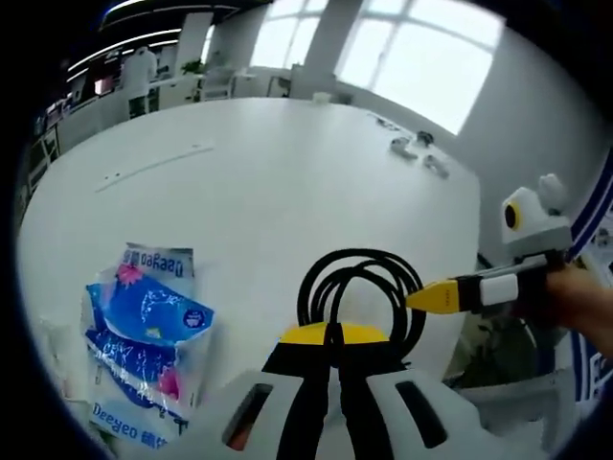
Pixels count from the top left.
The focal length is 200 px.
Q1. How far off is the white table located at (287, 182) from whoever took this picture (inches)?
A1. Approx. 13.6 in

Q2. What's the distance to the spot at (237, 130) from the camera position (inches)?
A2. Approx. 18.3 in

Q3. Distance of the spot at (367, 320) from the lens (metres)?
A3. Approx. 0.203 m

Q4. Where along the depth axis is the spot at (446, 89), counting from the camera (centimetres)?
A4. Approx. 136.8 cm

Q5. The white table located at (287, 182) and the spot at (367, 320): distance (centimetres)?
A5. Approx. 25.8 cm

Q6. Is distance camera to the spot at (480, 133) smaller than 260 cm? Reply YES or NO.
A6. YES

